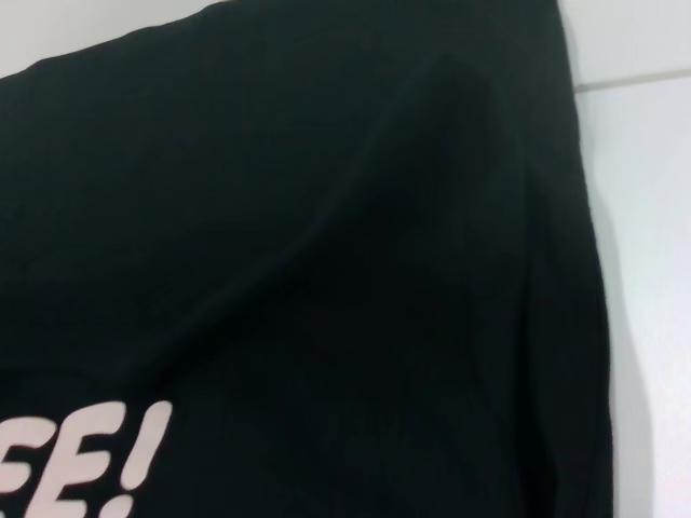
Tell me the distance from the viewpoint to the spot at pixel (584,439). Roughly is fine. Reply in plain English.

The spot at pixel (584,439) appears at a camera distance of 9 inches.

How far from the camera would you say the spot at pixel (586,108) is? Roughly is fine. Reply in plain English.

The distance from the camera to the spot at pixel (586,108) is 12 inches.

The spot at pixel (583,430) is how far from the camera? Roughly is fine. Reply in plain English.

The depth at the spot at pixel (583,430) is 9 inches.

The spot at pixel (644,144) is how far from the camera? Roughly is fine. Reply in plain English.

The distance between the camera and the spot at pixel (644,144) comes out to 11 inches.

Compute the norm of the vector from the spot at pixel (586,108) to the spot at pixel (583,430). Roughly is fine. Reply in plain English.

A string stretched from the spot at pixel (586,108) to the spot at pixel (583,430) would measure 6 inches.

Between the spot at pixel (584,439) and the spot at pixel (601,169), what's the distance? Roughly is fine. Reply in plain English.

A straight line from the spot at pixel (584,439) to the spot at pixel (601,169) would be 5 inches long.

